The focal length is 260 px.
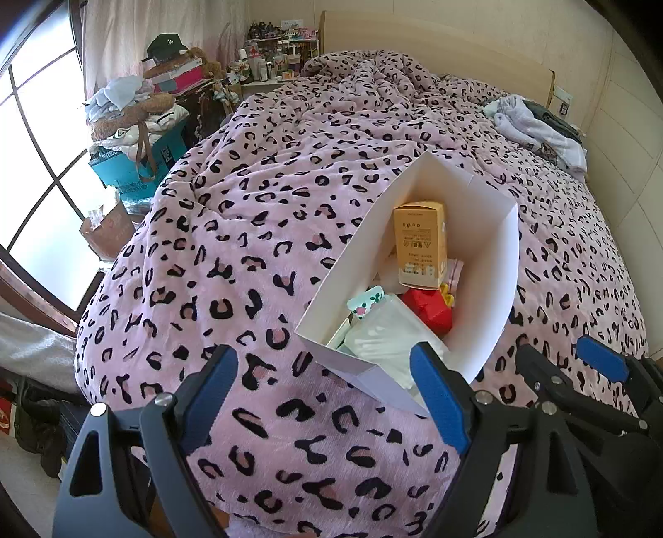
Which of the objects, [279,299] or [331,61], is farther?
[331,61]

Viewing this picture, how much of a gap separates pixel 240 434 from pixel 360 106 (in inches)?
37.33

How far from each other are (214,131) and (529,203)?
4.811 feet

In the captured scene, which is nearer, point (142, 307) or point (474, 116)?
point (142, 307)

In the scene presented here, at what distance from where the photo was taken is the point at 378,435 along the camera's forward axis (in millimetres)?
258

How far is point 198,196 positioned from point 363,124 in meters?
0.51

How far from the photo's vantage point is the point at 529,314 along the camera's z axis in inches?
12.46

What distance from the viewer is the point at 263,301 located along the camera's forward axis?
1.152 feet

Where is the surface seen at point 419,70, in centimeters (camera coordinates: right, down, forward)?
(42.6, -93.1, 80.5)

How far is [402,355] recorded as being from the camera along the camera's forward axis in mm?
203

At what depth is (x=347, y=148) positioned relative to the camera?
556 mm

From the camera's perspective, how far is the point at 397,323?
0.672 feet

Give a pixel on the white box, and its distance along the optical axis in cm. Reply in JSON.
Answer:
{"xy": [489, 248], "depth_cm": 22.2}

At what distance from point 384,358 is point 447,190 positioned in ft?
0.57

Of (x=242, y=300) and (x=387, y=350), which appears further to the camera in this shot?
(x=242, y=300)

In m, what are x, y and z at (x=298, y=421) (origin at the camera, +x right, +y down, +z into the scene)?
(-0.030, 0.167, 0.262)

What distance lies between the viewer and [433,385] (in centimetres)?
8.7

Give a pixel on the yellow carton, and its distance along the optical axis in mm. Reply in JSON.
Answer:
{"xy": [421, 244], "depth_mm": 230}

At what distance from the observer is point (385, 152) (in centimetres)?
55.9
